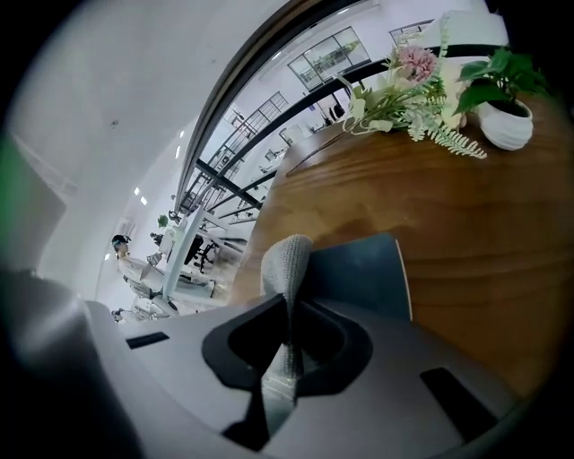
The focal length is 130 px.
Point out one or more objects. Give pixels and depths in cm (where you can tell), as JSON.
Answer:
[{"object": "notebook", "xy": [359, 278], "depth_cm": 8.7}, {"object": "cloth", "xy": [288, 264], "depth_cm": 10.6}, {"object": "white pot", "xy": [506, 123]}]

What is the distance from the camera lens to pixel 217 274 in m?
1.863

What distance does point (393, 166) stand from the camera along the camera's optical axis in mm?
120

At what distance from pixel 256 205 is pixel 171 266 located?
2.816 feet

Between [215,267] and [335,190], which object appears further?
[215,267]

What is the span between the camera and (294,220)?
0.608 ft

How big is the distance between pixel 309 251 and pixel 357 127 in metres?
0.206

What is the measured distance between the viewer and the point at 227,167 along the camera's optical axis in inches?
26.04

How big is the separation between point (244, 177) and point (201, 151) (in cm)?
366.2

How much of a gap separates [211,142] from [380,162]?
216.29 inches

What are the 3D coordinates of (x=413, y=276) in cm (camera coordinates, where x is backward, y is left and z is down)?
(-7.4, -8.7, 3.5)

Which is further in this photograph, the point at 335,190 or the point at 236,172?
the point at 236,172

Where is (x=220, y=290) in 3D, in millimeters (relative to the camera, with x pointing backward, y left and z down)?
(-1618, 954, 862)

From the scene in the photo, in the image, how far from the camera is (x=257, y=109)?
13.999 ft

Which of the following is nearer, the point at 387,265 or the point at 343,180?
the point at 387,265

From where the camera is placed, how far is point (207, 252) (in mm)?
2364

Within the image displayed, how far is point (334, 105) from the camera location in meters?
4.822

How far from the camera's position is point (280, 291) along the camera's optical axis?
0.101 m
